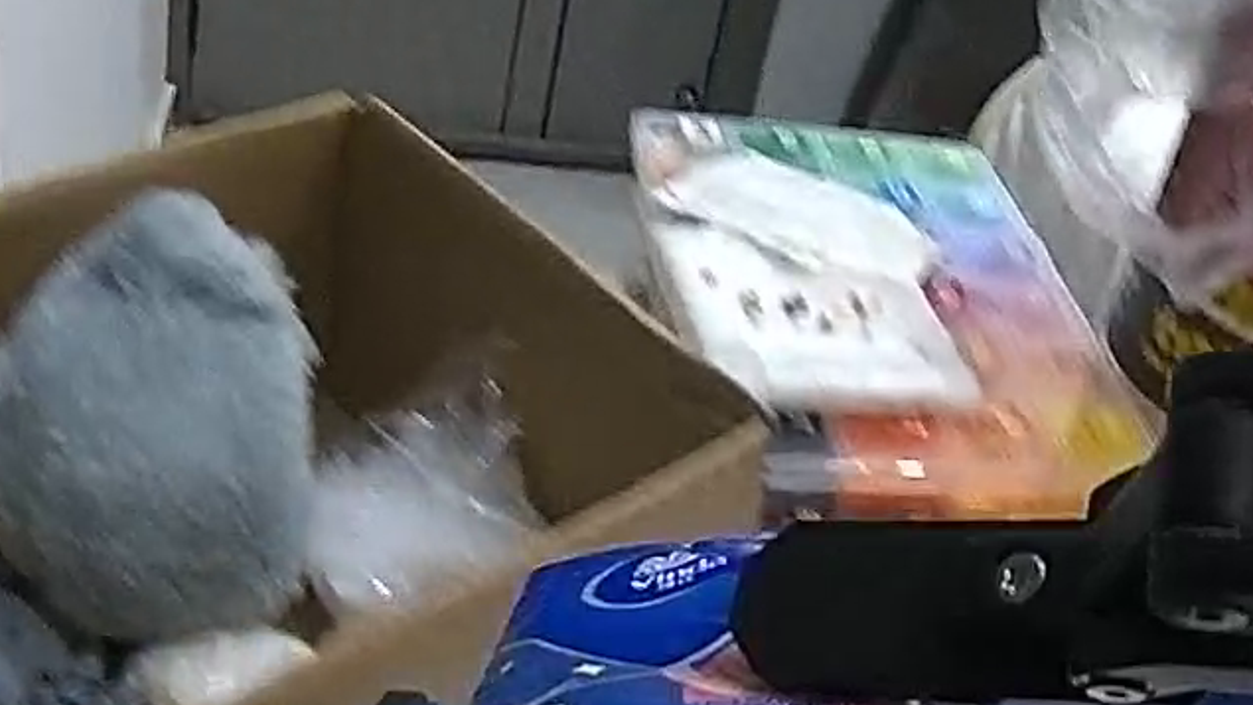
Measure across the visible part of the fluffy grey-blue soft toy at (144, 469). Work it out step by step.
Real size ≈ 9.7 cm
Opposite edges: (144, 196), (144, 642)
Size in the image = 642 - 196 = 446 px
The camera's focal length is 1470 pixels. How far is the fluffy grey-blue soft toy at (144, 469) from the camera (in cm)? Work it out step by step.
Distance = focal length · real size / size in the image = 1470 · 9.7 / 446 = 32.0 cm
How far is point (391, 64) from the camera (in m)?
1.901
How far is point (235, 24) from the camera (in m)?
1.831
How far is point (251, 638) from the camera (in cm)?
31.2
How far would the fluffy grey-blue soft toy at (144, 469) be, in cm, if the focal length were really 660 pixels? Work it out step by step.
Distance = focal length · real size / size in the image = 660 · 9.7 / 446 = 14.4 cm
